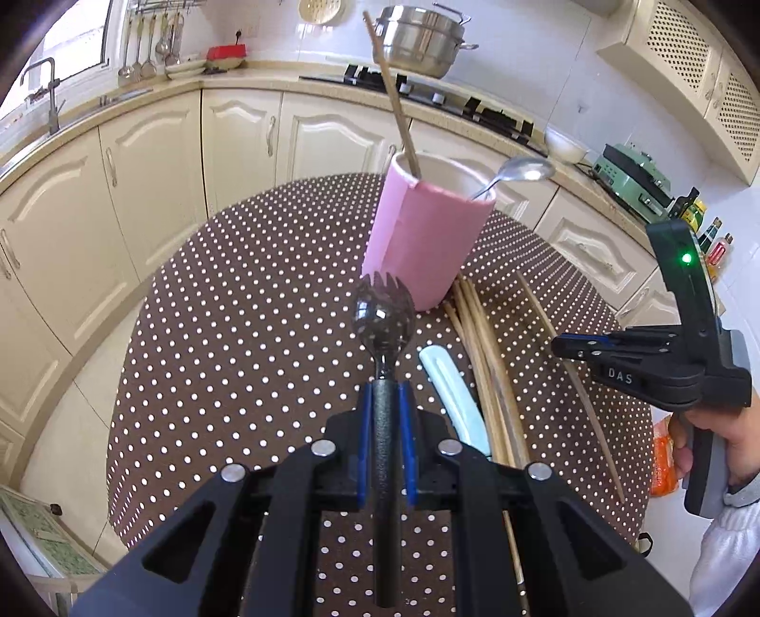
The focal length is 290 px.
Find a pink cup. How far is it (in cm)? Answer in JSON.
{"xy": [421, 237], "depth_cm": 18.5}
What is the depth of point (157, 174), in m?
0.70
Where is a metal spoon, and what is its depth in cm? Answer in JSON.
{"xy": [525, 171], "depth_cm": 18.0}
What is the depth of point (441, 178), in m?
0.21
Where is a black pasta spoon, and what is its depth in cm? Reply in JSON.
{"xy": [382, 315], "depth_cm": 13.6}
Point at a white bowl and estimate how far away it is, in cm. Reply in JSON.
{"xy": [565, 147], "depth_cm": 60.6}
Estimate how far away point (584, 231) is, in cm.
60.3
